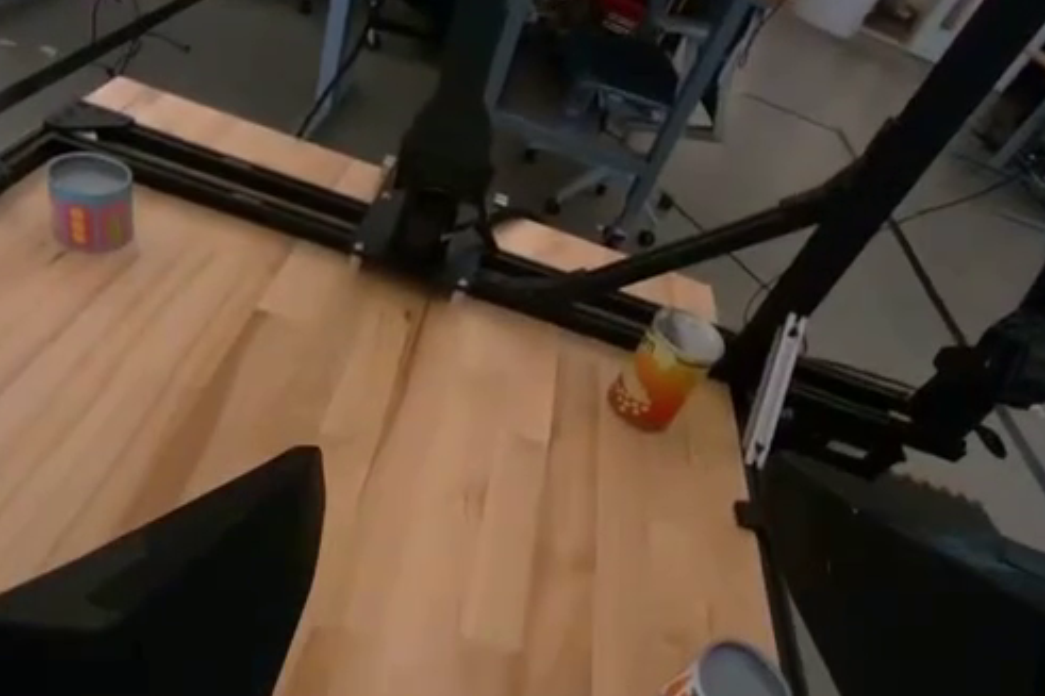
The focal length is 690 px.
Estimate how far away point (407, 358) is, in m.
0.621
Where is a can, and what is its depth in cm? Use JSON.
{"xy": [682, 348], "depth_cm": 59.5}
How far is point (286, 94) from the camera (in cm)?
267.2
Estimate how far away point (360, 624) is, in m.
0.437
